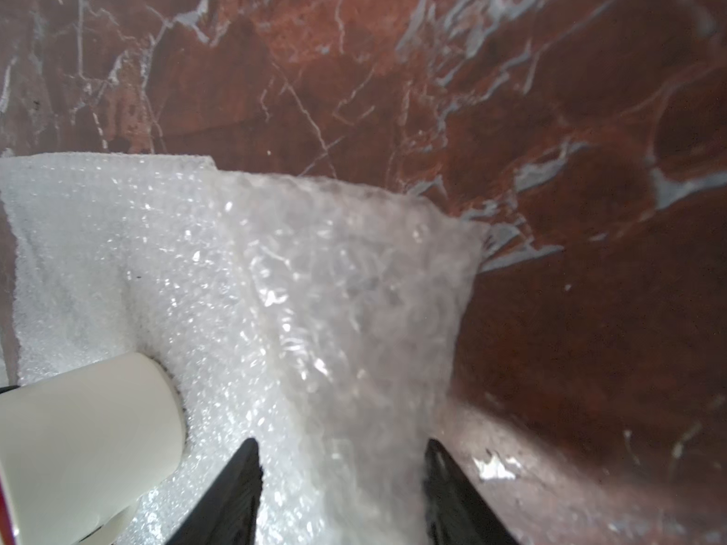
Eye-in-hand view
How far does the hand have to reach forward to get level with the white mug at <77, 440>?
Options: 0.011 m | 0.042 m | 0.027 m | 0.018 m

0.042 m

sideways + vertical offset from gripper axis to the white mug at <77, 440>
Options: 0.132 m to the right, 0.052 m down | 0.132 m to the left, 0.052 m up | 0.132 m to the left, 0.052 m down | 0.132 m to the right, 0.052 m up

0.132 m to the left, 0.052 m down

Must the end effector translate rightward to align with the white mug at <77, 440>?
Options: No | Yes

No

